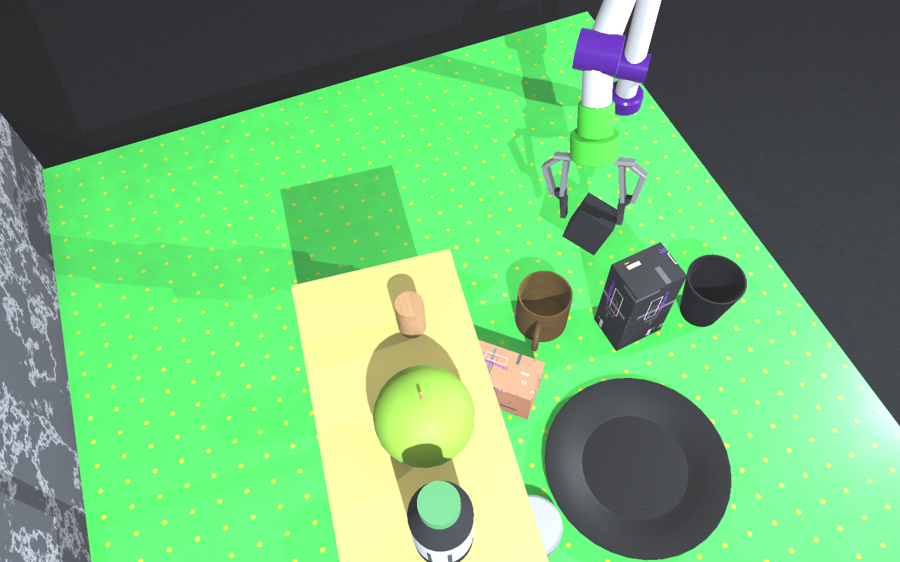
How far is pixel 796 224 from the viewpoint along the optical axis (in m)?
2.052

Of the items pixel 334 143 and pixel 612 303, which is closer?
pixel 612 303

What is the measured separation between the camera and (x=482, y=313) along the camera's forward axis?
3.946 ft

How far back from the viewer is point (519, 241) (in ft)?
4.186

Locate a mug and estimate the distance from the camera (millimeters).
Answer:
(543, 301), 1207 millimeters

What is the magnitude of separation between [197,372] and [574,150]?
68.7 cm

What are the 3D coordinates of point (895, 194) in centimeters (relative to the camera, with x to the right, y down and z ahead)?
(129.9, -25.1, 209.7)

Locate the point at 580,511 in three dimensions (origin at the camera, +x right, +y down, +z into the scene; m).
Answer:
(0.185, 0.327, 1.020)

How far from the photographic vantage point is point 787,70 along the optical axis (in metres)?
2.369

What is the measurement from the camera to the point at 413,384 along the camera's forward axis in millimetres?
568

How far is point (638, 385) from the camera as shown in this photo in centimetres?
111.2

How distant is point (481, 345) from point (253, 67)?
1736mm

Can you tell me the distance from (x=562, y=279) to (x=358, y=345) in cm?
53.8

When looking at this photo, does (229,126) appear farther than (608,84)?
Yes

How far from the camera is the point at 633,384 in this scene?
3.649 feet

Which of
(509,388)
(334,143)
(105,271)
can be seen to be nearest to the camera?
(509,388)

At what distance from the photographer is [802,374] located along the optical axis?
44.60 inches

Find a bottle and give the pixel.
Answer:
(441, 522)

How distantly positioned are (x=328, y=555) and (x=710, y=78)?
6.542ft
